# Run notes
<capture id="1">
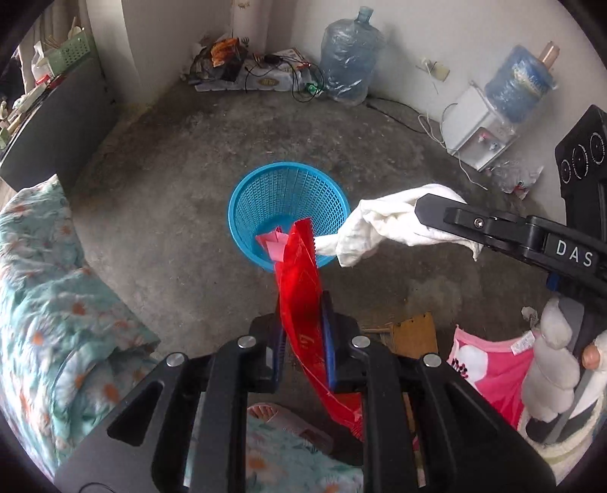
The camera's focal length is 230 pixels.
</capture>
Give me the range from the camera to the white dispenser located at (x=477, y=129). 31.0 inches
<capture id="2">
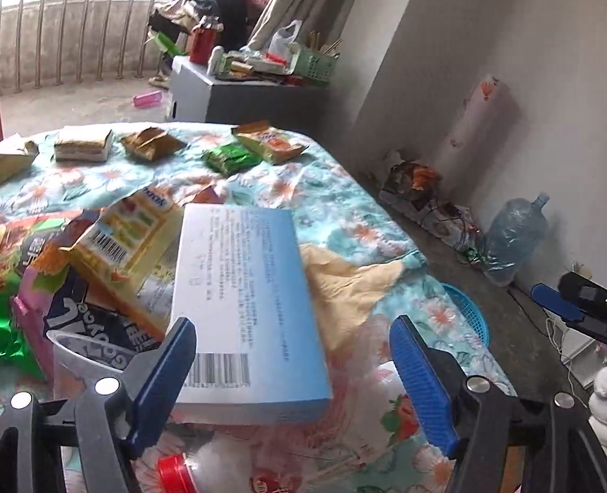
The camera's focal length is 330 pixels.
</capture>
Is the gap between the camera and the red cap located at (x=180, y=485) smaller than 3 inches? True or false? false
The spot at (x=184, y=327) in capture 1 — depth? 21.8 inches
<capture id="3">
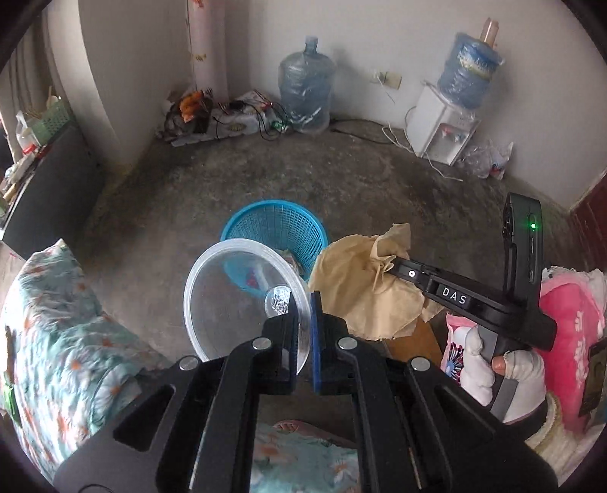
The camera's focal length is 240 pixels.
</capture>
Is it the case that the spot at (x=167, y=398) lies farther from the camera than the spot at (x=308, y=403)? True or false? false
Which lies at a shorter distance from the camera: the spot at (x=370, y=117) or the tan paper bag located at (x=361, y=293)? the tan paper bag located at (x=361, y=293)
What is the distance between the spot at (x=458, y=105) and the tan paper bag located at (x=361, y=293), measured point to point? 45.3 inches
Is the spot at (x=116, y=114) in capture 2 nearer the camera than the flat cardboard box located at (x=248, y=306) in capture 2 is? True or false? false
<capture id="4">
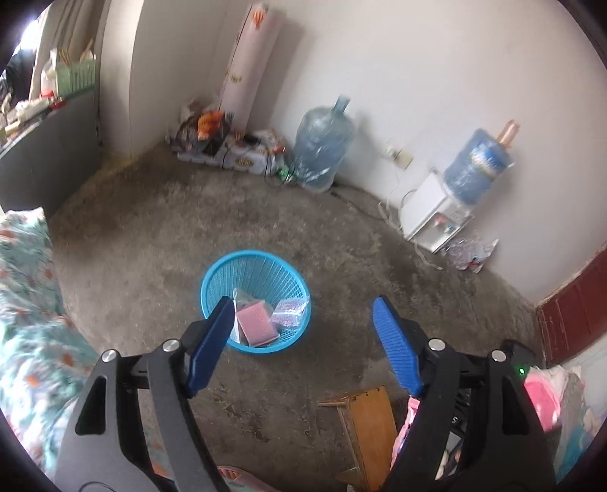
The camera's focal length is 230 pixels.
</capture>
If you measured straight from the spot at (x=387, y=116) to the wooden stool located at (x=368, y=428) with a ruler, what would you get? 51.7 inches
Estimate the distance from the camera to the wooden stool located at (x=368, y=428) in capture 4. 16.3 inches
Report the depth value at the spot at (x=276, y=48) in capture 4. 35.6 inches
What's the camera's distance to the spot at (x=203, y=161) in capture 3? 37.8 inches
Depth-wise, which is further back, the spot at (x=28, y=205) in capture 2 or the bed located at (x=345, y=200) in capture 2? the bed located at (x=345, y=200) in capture 2
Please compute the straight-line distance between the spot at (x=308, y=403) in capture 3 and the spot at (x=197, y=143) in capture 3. 47.5 inches
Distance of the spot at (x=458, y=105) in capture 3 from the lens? 31.3 inches
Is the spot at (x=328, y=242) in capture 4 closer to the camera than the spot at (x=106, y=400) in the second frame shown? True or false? false
